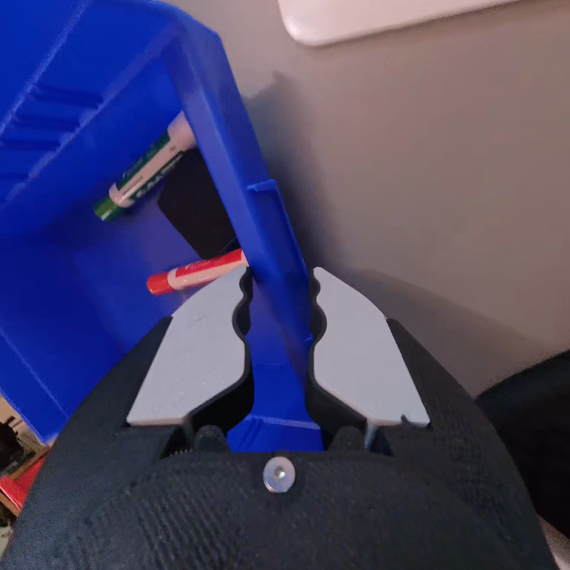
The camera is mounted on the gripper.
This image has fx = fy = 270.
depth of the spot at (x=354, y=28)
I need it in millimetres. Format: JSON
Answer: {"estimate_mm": 116}
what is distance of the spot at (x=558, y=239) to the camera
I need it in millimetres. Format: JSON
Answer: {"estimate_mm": 119}
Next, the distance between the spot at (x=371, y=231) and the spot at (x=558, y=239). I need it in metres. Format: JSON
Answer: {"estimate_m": 0.078}
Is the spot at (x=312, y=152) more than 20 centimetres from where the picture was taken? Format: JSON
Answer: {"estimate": false}
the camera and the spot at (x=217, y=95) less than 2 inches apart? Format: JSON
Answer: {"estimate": false}
